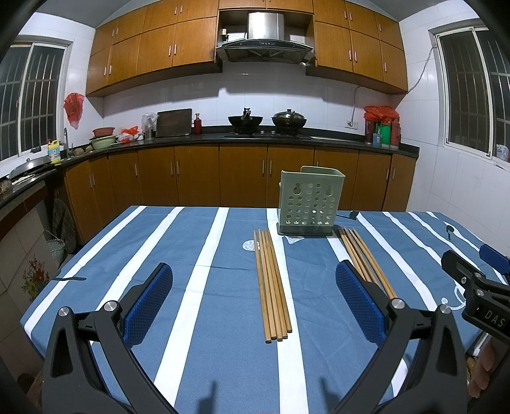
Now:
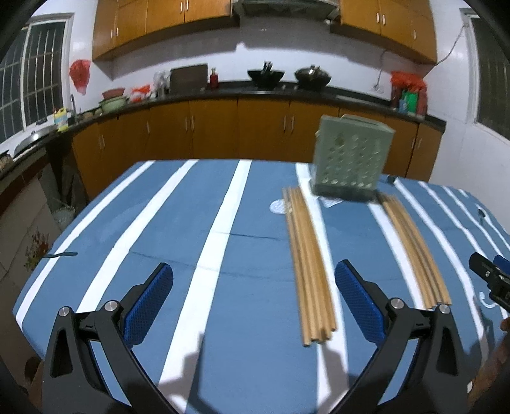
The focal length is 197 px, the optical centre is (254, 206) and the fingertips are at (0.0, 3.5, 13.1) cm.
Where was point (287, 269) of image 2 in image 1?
[254, 291]
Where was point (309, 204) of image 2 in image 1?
[274, 242]
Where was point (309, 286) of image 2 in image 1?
[270, 302]
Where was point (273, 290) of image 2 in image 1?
[243, 305]
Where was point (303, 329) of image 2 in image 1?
[265, 331]
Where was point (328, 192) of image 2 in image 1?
[292, 231]
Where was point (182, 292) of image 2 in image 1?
[175, 307]
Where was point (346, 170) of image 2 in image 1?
[305, 212]
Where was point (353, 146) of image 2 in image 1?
[309, 192]
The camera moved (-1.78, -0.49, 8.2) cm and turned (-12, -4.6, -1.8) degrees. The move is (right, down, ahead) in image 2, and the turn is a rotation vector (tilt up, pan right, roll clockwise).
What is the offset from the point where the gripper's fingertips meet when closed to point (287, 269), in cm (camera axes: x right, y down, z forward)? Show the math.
In image 1: (254, 291)
Lens distortion: too large to triangulate
Depth by eye: about 21.2 cm
Right of the camera: about 3.7 cm
Down from the camera: about 7.1 cm
Offset = (right, down, depth) - fingertips = (3.7, 7.1, 21.2) - (0.0, 3.5, 13.1) = (3.7, 3.6, 8.1) cm
If I closed now, would that point be between the fingertips? no
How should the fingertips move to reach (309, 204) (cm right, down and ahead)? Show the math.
In image 1: (274, 242)
Lens distortion: small
With the camera's turn undone = (274, 242) rotated by (12, 4.6, 1.8) degrees = (289, 201)
Disparity in x = 289 - 309 = -20 px
Pixels from centre = 289 - 254 = 35 px
Depth = (focal length * move right - pixels from centre * move ahead) / disparity = (197 * (-1.78) - 35 * 8.2) / (-20) = (-350.66 - 287) / (-20) = -637.66 / (-20) = 31.9 cm
Right of the camera: about 9.1 cm
Down from the camera: about -0.3 cm
Offset = (right, down, depth) - fingertips = (9.1, -0.3, 31.9) - (0.0, 3.5, 13.1) = (9.1, -3.8, 18.8) cm
If I closed now, would that point be between the fingertips? no
